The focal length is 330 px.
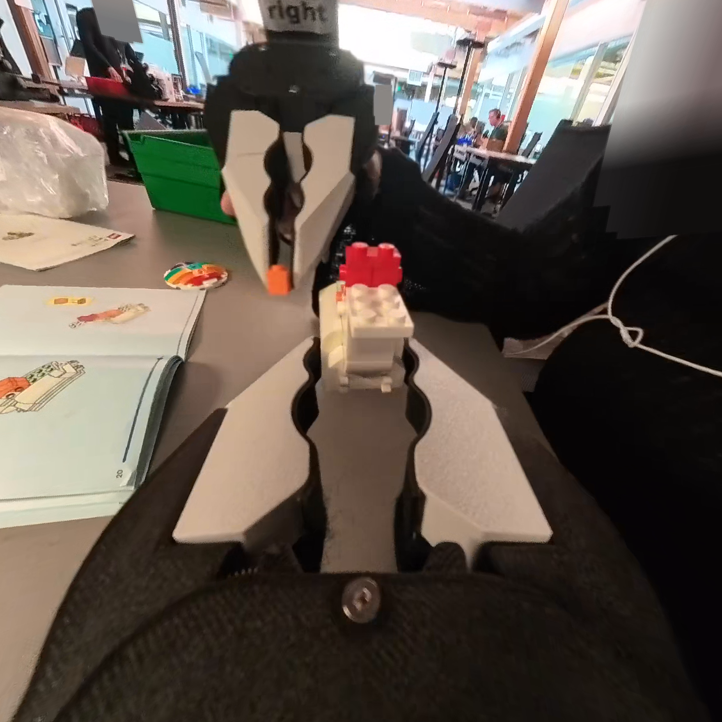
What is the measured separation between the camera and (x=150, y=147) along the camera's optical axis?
19.53 inches

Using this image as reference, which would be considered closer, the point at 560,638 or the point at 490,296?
the point at 560,638

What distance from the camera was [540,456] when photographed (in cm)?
7.8

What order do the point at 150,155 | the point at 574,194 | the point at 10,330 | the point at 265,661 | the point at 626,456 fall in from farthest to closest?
the point at 150,155 > the point at 574,194 > the point at 10,330 > the point at 626,456 > the point at 265,661

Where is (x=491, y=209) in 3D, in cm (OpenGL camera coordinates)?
(182.0, 206.6, -461.6)

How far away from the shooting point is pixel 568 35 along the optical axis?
5.109 metres

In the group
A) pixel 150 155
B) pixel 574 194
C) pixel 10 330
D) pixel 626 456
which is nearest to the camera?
pixel 626 456

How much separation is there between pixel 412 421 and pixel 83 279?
389mm

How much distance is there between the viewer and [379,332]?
0.287ft

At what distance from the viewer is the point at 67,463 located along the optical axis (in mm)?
166

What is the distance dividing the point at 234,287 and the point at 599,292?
0.363m

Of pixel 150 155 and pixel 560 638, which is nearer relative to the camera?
pixel 560 638

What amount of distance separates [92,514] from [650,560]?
0.288 m

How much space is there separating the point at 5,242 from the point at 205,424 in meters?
0.487

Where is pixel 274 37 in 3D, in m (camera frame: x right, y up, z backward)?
(-0.050, 0.188, -0.202)

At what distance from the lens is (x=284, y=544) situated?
6.8 cm

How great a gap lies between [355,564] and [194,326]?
0.787 ft

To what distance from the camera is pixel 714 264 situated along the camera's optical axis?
0.195 m

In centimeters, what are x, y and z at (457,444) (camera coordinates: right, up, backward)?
(2.4, -2.1, -8.1)

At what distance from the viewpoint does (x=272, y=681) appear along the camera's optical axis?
41 millimetres

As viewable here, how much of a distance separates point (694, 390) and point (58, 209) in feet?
2.157

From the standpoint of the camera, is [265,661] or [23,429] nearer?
[265,661]

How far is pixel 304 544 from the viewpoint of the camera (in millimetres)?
160
